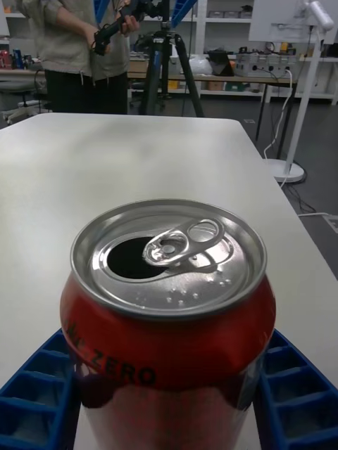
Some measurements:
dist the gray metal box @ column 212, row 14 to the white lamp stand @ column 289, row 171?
133.8 inches
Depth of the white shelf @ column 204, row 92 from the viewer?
225.0 inches
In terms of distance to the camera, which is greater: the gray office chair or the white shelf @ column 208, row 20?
The white shelf
